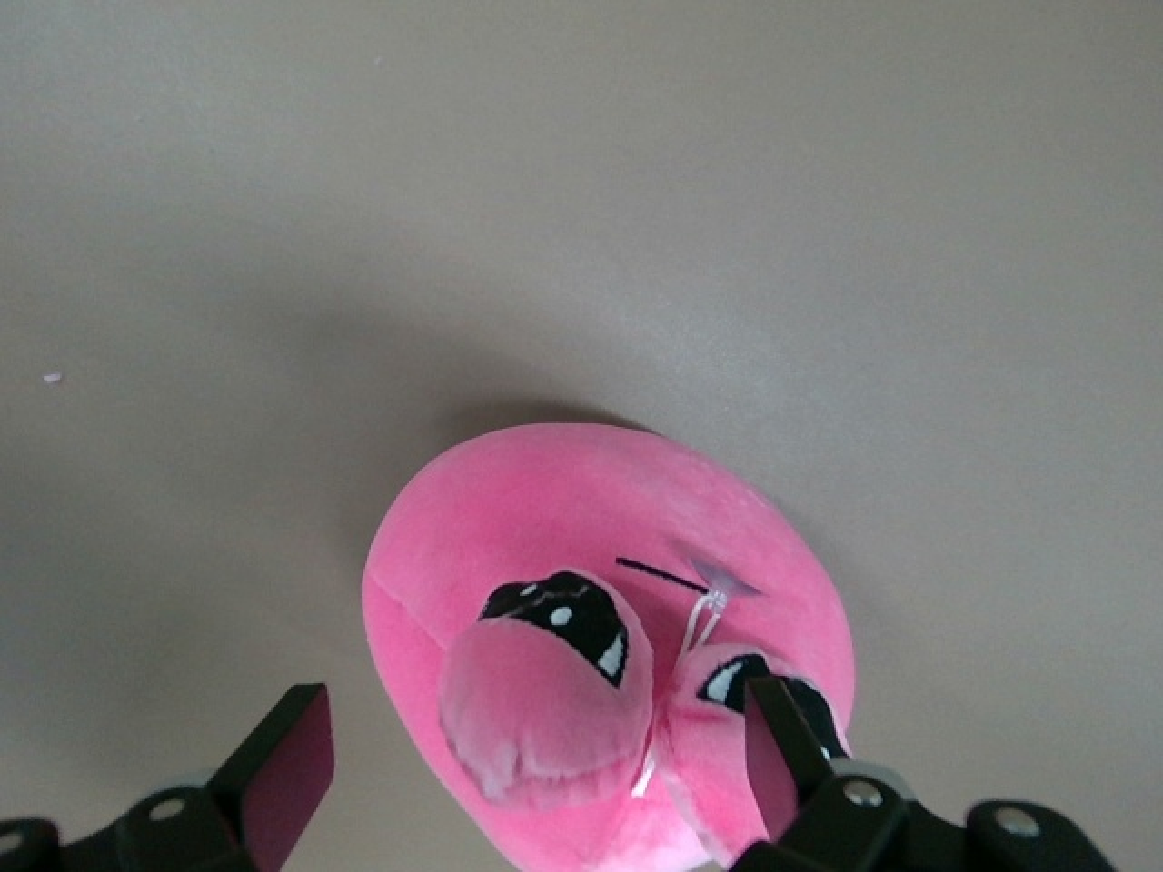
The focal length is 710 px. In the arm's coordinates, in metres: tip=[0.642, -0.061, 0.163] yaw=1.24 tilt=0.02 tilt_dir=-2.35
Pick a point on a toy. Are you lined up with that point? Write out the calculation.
Toy: at (600, 616)
Where the gripper would land: (539, 694)
Gap right in the image ~ 0.014 m
Gap up in the image ~ 0.014 m
Image right, in the arm's axes = (cos(yaw), sin(yaw)) = (cos(1.24), sin(1.24)) = (0.325, 0.946)
Image up, in the arm's axes = (-sin(yaw), cos(yaw)) = (-0.946, 0.325)
Move = gap right * image right + gap up * image up = 0.014 * (0.325, 0.946) + 0.014 * (-0.946, 0.325) = (-0.009, 0.018) m
Target = tip + move = (0.642, -0.061) + (-0.009, 0.018) = (0.633, -0.043) m
Length of the move = sqrt((-0.009)**2 + 0.018**2) = 0.02012 m
Lined up (within 0.02 m)? 0.02012 >= 0.02, so no
